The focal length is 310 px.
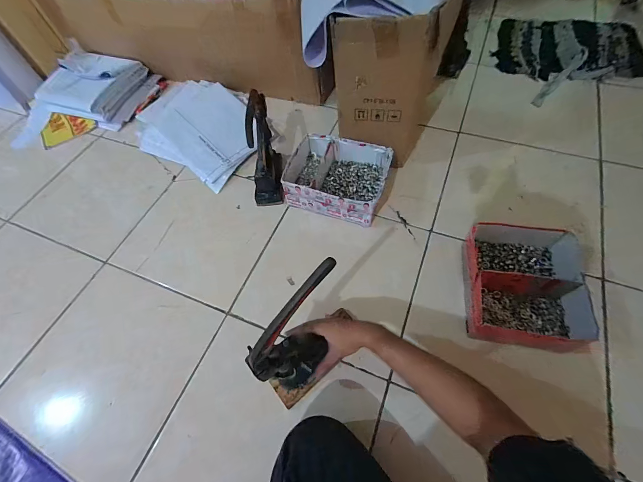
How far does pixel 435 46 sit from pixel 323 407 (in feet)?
2.610

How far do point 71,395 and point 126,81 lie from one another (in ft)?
3.510

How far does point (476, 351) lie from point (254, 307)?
1.694 ft

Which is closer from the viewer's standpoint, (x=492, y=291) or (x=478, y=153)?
(x=492, y=291)

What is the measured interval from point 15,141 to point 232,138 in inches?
37.23

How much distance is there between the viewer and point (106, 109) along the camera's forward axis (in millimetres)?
1116

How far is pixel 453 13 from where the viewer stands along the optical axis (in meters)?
0.628

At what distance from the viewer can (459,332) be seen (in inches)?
26.98

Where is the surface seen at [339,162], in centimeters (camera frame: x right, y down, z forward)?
(5.7, -24.1, 94.1)

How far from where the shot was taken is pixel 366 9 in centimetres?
60.9

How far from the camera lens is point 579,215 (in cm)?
82.0

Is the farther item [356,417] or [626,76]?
[626,76]

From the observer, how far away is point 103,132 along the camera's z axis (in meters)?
1.161

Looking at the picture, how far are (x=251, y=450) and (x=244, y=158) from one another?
0.770 metres

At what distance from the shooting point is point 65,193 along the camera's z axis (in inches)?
40.78

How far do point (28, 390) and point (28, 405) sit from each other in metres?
0.037

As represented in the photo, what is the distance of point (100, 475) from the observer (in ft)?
1.967

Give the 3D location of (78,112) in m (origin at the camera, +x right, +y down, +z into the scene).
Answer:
(-0.968, -0.511, 1.214)

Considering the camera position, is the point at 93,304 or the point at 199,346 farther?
the point at 93,304

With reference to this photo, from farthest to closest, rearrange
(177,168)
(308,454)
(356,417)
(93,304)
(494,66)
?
(494,66) > (177,168) > (93,304) > (356,417) > (308,454)

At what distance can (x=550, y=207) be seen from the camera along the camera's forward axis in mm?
879

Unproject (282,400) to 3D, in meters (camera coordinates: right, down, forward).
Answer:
(-0.080, 0.327, 0.625)

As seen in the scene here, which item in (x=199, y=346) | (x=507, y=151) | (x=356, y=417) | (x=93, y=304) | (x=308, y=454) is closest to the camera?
(x=308, y=454)
